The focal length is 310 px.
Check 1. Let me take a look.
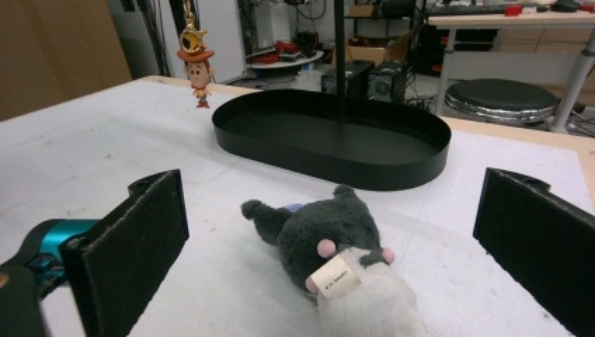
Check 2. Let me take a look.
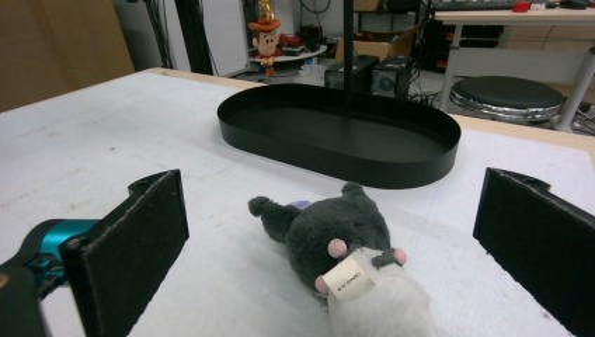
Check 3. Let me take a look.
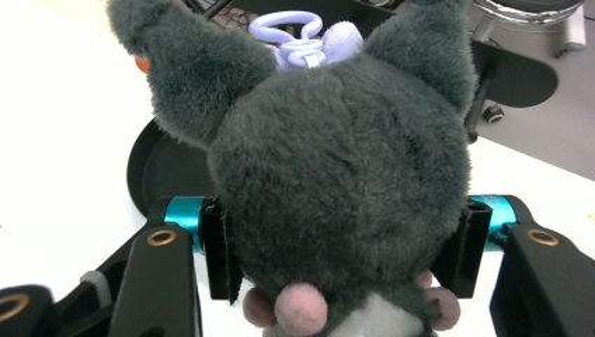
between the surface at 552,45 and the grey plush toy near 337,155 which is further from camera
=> the surface at 552,45
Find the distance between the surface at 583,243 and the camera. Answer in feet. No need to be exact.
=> 1 foot
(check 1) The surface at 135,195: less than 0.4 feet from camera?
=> yes
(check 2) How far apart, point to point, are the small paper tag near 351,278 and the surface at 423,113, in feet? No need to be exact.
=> 1 foot
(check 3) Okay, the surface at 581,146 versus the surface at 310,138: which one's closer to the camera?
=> the surface at 310,138
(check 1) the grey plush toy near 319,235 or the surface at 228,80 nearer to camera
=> the grey plush toy near 319,235
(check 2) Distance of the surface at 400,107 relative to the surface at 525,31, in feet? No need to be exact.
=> 7 feet
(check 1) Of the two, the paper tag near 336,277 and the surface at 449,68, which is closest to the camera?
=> the paper tag near 336,277
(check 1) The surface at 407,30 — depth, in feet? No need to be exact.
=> 9 feet
